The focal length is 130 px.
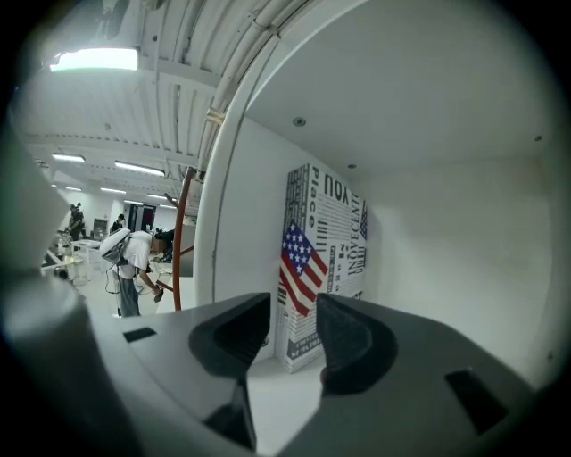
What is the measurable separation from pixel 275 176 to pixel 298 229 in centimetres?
6.4

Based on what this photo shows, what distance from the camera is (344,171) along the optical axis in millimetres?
218

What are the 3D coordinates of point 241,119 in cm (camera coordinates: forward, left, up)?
(11.8, 5.1, 11.7)

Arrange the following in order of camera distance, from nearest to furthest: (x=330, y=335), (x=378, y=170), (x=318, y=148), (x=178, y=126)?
(x=330, y=335) → (x=318, y=148) → (x=378, y=170) → (x=178, y=126)

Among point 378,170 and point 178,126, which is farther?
point 178,126

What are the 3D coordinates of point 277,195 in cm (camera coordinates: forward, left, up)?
(14.4, 1.3, 3.5)

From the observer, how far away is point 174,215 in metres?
3.431

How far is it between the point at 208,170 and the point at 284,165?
0.273 ft

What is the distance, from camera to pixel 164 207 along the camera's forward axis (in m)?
3.230

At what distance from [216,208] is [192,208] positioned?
3587 millimetres

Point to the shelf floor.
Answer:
(284, 393)

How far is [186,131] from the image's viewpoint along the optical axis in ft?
5.182

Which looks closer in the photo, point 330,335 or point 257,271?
point 330,335

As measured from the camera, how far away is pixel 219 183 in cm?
10.9

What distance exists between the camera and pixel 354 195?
200 mm

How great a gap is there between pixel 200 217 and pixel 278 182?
8.8cm

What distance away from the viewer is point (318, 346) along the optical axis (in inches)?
5.63

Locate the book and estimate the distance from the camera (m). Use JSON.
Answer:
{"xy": [322, 260], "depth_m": 0.147}

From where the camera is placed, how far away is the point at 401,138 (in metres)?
0.117
